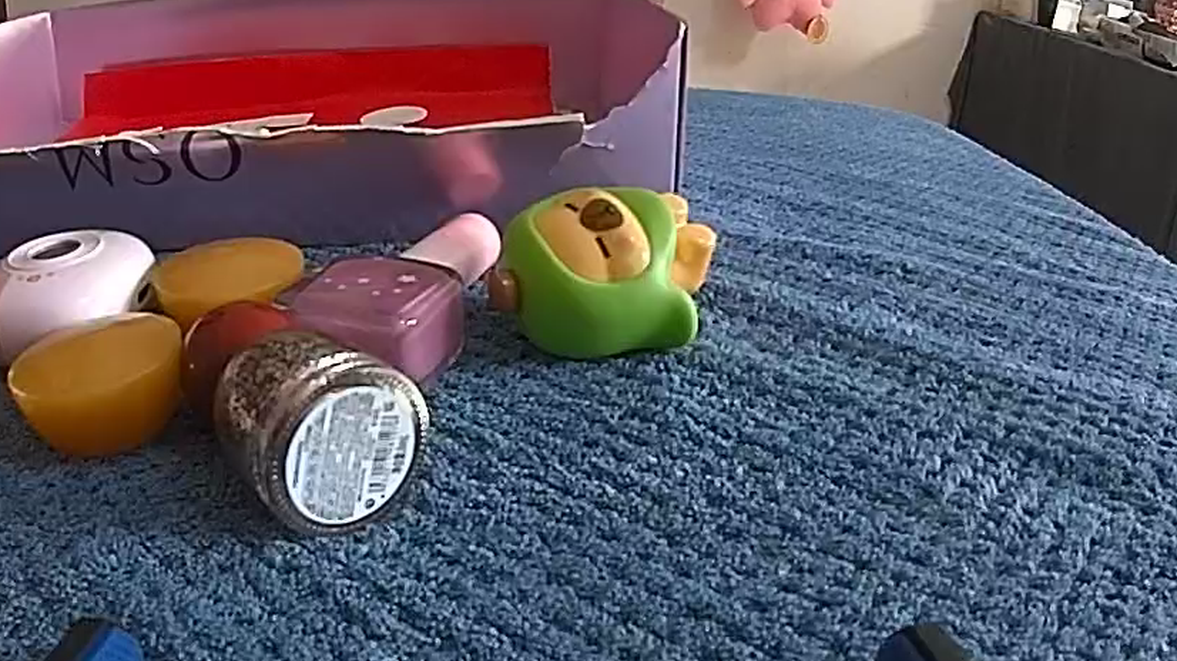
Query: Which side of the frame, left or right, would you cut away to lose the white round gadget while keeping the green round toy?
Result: left
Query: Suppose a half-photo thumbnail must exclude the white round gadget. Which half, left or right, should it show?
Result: right
